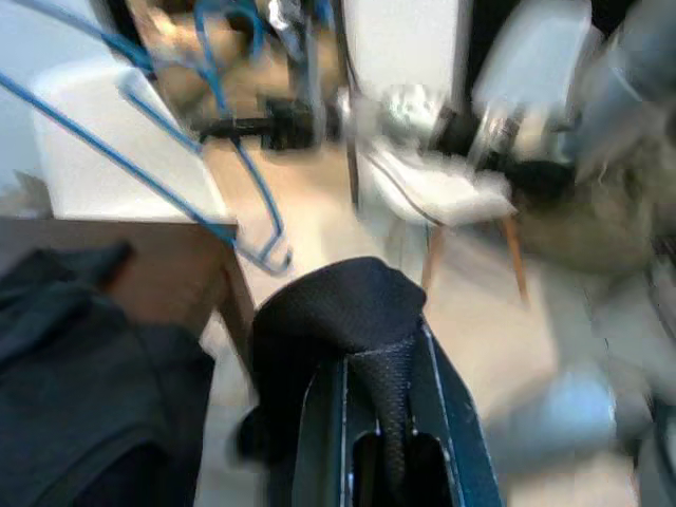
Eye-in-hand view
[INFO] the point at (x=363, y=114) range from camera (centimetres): 40.4
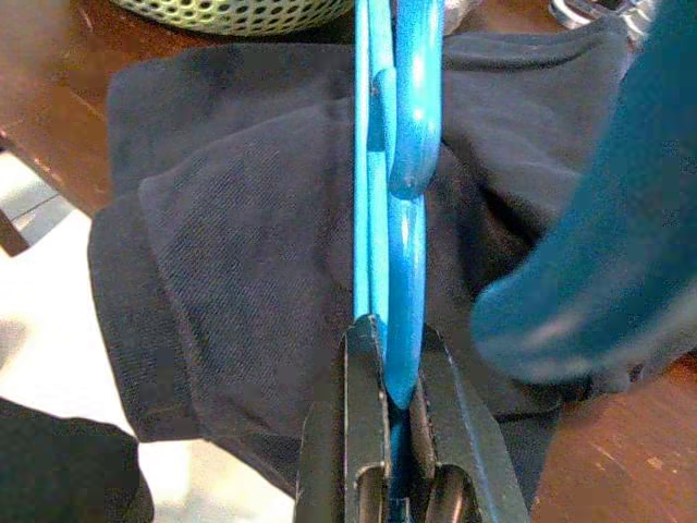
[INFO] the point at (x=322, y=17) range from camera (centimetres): 28.6
